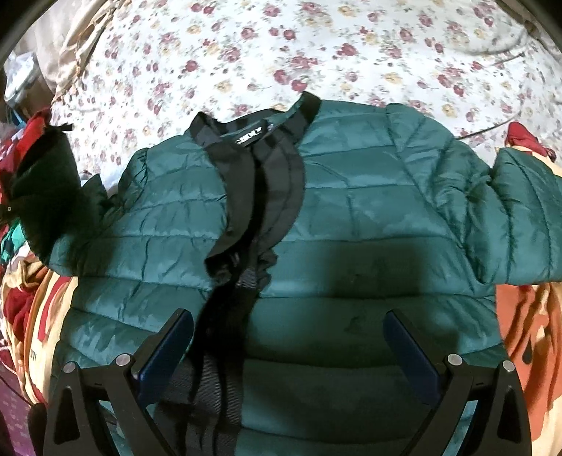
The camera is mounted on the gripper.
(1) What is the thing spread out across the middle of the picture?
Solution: A dark green quilted jacket
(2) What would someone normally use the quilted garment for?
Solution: It is worn over other clothes to keep warm in cold weather.
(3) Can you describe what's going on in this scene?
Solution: A dark green quilted jacket is laid out with its sleeves spread to the sides. Floral fabric lies behind it, and colourful patterned cloth shows around the edges. Two dark gripper fingers reach in from the bottom of the view.
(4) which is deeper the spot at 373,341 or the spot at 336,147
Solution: the spot at 336,147
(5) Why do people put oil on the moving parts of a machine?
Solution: Oil reduces friction so the parts move smoothly and wear out more slowly.
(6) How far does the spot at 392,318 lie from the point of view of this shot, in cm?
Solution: ~9.3 cm
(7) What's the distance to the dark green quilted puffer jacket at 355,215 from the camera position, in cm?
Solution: ~18.6 cm
